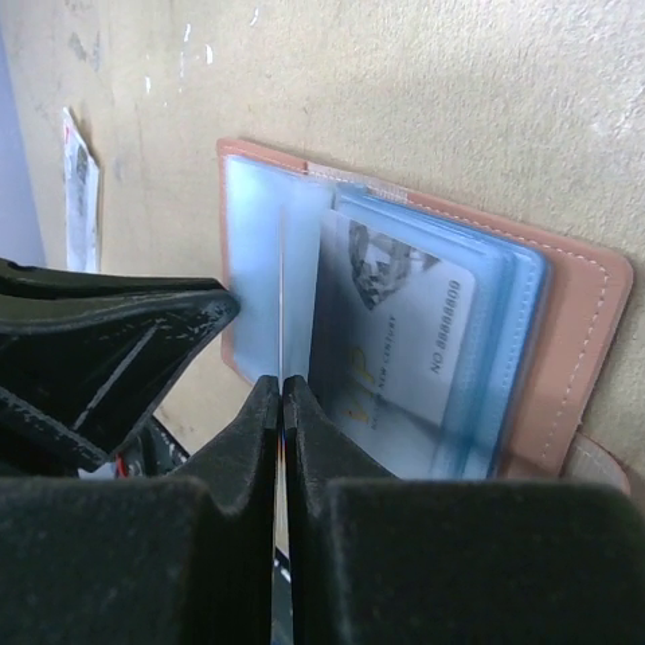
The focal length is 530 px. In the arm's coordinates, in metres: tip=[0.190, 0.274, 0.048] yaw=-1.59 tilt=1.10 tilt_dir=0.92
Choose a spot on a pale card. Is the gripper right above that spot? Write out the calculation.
Pale card: pixel (398, 336)
Going straight down, the gripper lands at: (353, 365)
Offset right in the picture ≈ 0.019 m
Offset up in the picture ≈ 0.015 m
Picture right, in the arm's axes = (cos(yaw), sin(yaw)) = (cos(-1.59), sin(-1.59)) = (-0.019, -1.000)
Picture up, in the arm's axes = (-sin(yaw), cos(yaw)) = (1.000, -0.019)
Move = offset right × picture right + offset up × picture up = 0.019 × (-0.019, -1.000) + 0.015 × (1.000, -0.019) = (0.015, -0.019) m
New position = tip + move = (0.190, 0.274) + (0.015, -0.019) = (0.205, 0.255) m
Distance to move = √(0.015² + (-0.019)²) = 0.024 m
Lined up (within 0.02 m)? 0.024 ≥ 0.02, so no
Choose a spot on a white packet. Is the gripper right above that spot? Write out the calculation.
White packet: pixel (78, 188)
Going straight down, the gripper lands at: (353, 365)
Offset right in the picture ≈ -0.327 m
Offset up in the picture ≈ 0.033 m
Picture right, in the arm's axes = (cos(yaw), sin(yaw)) = (cos(-1.59), sin(-1.59)) = (-0.019, -1.000)
Picture up, in the arm's axes = (-sin(yaw), cos(yaw)) = (1.000, -0.019)
Move = offset right × picture right + offset up × picture up = -0.327 × (-0.019, -1.000) + 0.033 × (1.000, -0.019) = (0.039, 0.326) m
New position = tip + move = (0.190, 0.274) + (0.039, 0.326) = (0.229, 0.600) m
Distance to move = √(0.039² + 0.326²) = 0.328 m
Lined up (within 0.02 m)? 0.328 ≥ 0.02, so no
